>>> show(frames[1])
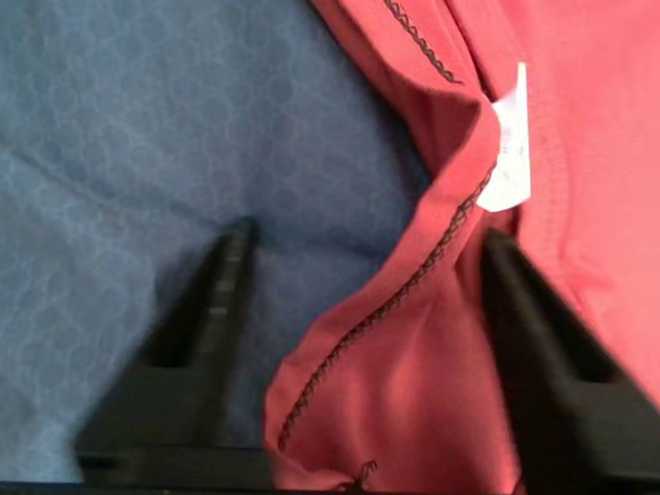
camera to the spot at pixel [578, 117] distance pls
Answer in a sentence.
The camera is 146 mm from the spot at pixel [578, 117].
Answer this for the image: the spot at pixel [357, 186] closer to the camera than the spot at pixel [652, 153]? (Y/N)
Y
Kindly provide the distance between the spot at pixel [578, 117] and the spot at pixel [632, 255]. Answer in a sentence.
That's roughly 50 mm.
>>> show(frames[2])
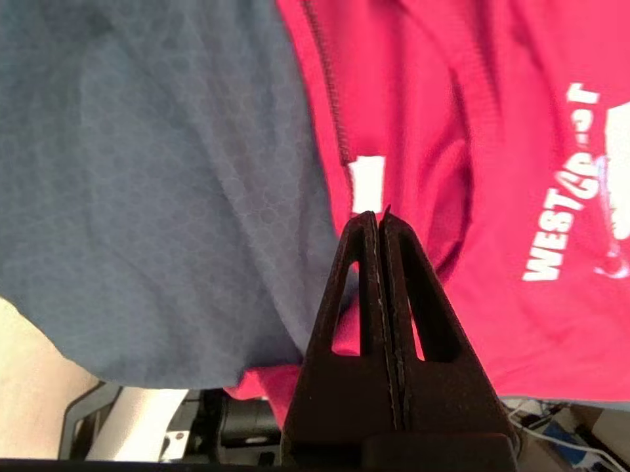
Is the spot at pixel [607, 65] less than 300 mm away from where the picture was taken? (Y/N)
Y
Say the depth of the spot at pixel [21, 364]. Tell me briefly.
Estimated at 934 mm.
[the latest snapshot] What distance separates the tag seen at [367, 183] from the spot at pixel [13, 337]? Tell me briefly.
About 996 mm.
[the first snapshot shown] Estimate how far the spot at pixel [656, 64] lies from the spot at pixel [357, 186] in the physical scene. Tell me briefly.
roughly 109 mm
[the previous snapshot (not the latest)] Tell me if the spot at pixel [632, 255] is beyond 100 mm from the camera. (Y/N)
Y
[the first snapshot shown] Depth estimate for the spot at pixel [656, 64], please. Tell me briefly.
Approximately 146 mm.
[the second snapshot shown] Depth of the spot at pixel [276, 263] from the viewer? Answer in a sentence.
I'd estimate 195 mm.
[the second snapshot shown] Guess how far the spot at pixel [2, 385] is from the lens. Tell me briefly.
Around 934 mm.
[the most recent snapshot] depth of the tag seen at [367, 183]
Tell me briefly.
188 mm or so.
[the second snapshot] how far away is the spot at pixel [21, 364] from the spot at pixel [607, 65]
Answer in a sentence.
That's roughly 1123 mm.
